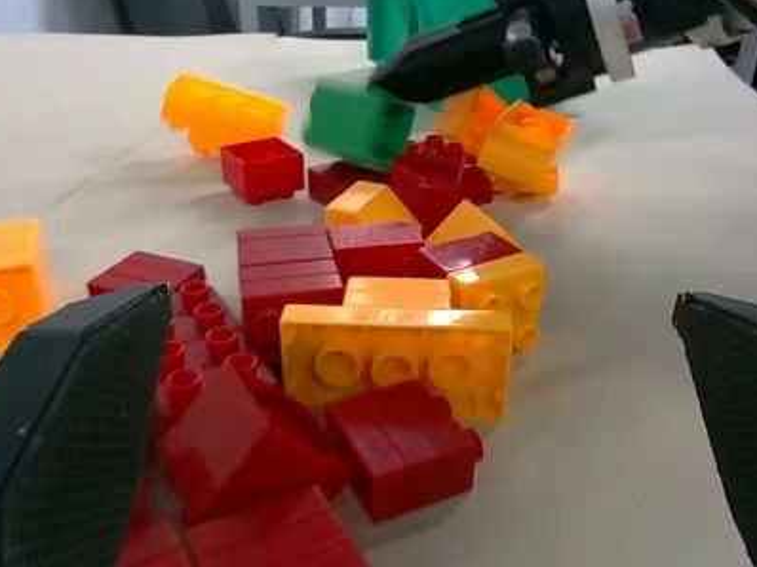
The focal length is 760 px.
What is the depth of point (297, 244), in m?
0.268
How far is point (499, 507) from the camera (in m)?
0.208
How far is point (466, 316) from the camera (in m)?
0.216
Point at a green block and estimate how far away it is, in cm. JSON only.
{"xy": [362, 126], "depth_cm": 38.0}
